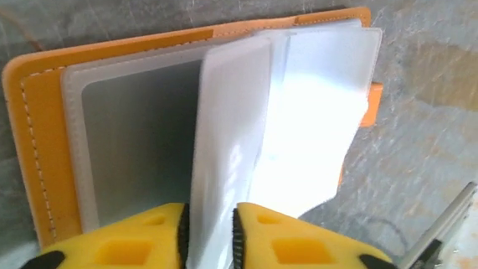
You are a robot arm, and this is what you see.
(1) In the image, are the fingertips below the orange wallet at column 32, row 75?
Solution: Yes.
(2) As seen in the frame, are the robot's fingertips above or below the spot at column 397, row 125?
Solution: Below.
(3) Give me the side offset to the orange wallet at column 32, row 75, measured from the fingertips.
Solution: Left by 42 millimeters.
